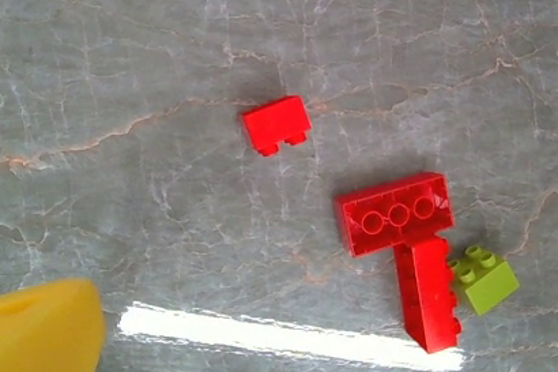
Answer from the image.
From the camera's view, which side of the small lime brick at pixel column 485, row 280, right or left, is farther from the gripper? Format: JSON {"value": "right"}
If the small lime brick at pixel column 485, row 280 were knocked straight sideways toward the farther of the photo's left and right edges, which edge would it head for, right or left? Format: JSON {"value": "left"}
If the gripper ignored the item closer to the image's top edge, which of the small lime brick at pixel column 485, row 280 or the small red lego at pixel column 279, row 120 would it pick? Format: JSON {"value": "the small lime brick"}
